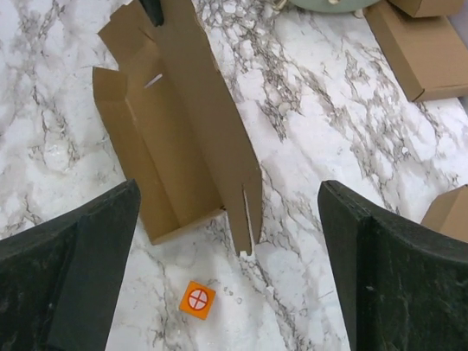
(1) Find the distance between the cardboard at (460, 213) and the camera. Roughly is fine.
Solution: 41 centimetres.
(2) Exercise: find the lateral displacement from the fingertips to the cardboard at (460, 213). Roughly is fine.
Solution: 27 centimetres to the right.
